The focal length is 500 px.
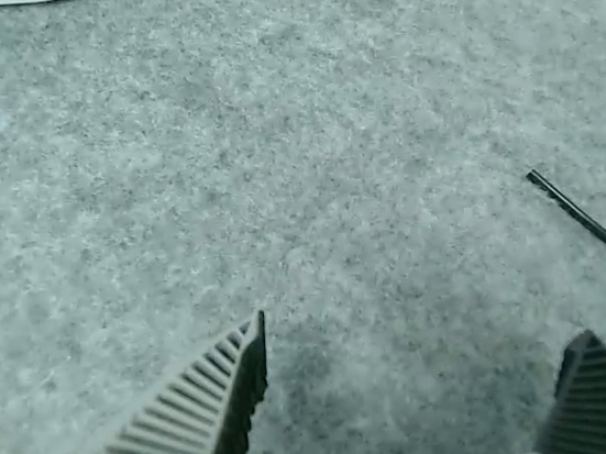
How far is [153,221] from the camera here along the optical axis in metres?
0.170

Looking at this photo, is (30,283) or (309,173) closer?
(30,283)

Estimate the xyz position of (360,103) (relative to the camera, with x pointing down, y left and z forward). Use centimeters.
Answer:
(-5.0, -2.3, 20.2)

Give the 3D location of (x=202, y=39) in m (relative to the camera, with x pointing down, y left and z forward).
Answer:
(-0.075, 0.040, 0.203)

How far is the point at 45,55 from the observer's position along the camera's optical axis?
19.0cm

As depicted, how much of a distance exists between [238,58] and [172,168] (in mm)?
56

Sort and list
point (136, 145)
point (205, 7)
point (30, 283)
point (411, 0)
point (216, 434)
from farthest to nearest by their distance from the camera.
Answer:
point (411, 0), point (205, 7), point (136, 145), point (30, 283), point (216, 434)

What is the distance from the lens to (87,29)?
19.7 centimetres

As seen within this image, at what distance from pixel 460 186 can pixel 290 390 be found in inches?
4.02

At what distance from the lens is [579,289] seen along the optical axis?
0.603 ft

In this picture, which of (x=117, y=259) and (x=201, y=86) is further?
(x=201, y=86)

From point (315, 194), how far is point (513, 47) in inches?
4.92

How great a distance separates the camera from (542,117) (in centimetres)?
21.6

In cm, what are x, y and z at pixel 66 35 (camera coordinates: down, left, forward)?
(-7.3, 9.0, 19.4)

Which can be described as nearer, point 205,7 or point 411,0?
point 205,7

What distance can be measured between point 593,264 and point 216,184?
14.7 cm

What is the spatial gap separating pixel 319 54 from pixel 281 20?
0.075ft

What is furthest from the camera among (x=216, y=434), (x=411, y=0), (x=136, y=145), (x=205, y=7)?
(x=411, y=0)

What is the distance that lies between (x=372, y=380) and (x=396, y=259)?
0.044 m

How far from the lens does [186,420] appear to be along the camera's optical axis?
3.38 inches

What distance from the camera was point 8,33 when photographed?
0.191m

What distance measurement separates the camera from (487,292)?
0.585 feet

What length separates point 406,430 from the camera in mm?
155
